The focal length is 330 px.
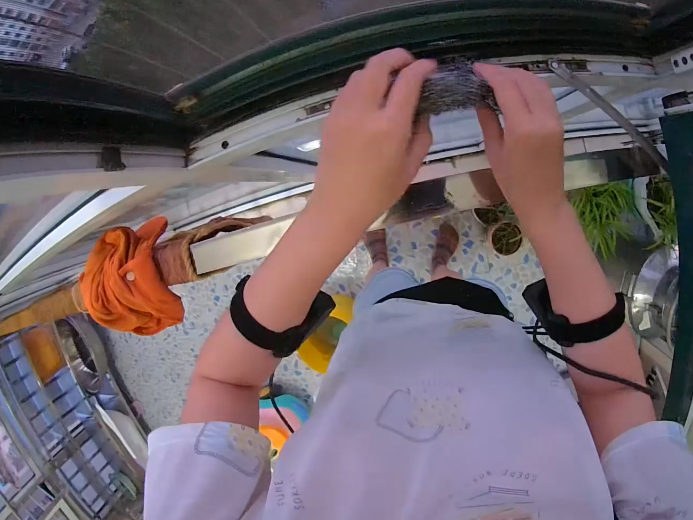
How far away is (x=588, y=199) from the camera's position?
0.942 m

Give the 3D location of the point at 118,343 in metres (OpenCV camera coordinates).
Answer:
(-1.560, 0.547, 1.767)

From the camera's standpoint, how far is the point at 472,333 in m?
0.376

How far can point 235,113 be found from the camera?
30.4 cm

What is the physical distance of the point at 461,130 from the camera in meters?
0.363

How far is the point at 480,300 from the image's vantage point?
1.454 feet

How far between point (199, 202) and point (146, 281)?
114.4cm

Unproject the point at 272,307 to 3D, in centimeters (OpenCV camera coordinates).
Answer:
(-5.9, 3.7, 25.5)

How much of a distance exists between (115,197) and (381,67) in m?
0.346

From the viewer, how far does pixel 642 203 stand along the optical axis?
839 mm

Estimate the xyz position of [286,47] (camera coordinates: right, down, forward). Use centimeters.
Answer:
(-6.2, -19.6, 25.5)

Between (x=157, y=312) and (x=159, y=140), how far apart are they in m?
0.236

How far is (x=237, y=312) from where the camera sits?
0.276 meters

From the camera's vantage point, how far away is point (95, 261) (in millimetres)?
419

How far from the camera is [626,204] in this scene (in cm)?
93.0
